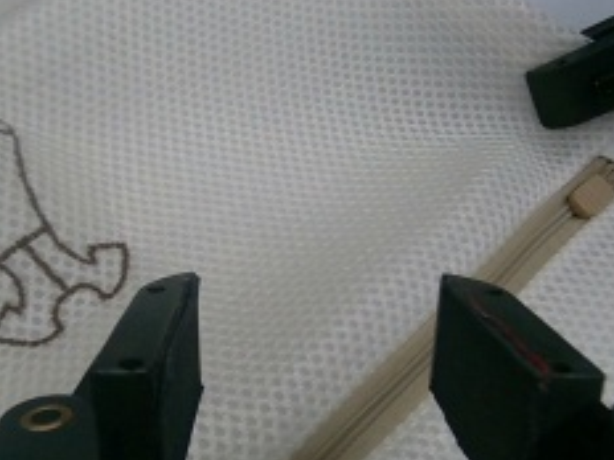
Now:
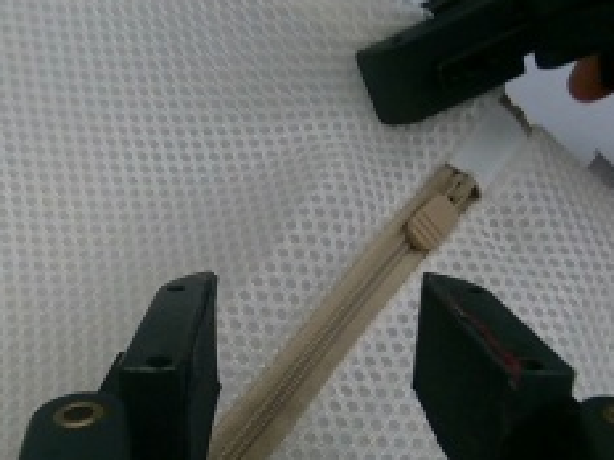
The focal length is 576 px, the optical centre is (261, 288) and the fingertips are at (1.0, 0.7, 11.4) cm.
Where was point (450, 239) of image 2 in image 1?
[609, 209]
